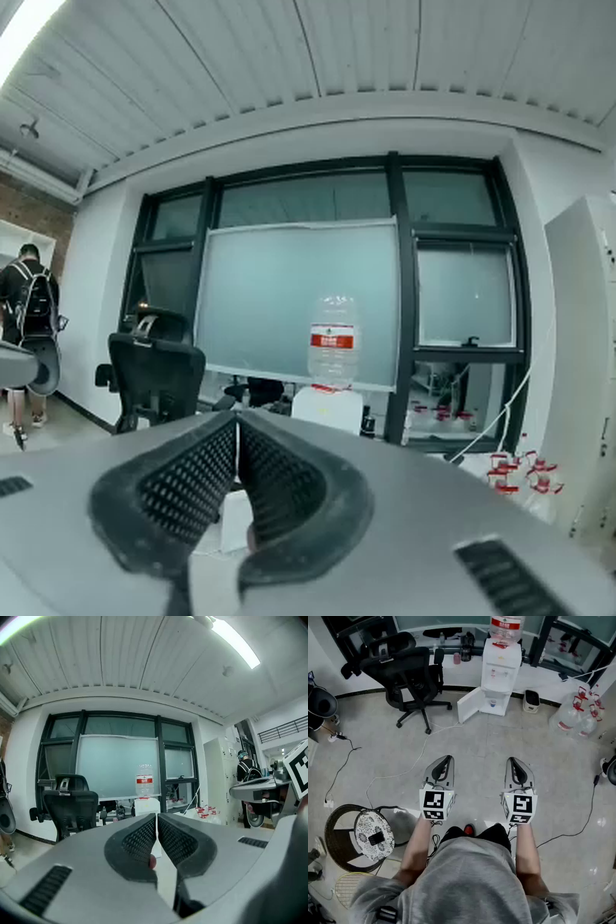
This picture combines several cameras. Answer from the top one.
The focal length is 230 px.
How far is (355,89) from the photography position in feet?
4.460

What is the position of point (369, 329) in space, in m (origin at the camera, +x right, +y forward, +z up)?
(0.423, 1.639, -0.147)

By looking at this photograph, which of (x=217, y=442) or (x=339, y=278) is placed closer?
(x=217, y=442)

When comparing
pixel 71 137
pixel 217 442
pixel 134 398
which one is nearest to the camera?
pixel 217 442

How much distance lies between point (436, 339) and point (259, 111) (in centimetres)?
213.5

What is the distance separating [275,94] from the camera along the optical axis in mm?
1354

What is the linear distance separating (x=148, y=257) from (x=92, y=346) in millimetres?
1074

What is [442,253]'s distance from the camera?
5.301ft

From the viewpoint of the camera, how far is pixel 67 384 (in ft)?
5.138

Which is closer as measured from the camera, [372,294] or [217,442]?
[217,442]

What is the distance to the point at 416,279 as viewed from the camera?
1558 millimetres

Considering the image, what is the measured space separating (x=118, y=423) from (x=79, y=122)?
2.487m

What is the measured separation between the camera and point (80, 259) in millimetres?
1721

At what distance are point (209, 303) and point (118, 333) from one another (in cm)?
102.9

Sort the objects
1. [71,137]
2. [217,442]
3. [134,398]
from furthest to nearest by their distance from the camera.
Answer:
[71,137] → [134,398] → [217,442]

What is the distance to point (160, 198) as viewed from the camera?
2065 mm

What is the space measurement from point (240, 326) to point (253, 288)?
322 mm

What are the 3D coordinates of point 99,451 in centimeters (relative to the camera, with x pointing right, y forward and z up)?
(-6.6, 5.1, -5.1)

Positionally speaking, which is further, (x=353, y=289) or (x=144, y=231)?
(x=144, y=231)

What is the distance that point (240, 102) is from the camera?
1.370 m

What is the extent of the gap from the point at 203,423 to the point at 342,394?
1043 millimetres

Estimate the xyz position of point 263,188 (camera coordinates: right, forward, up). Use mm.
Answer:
(-366, 1941, 1099)

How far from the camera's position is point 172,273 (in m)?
1.929
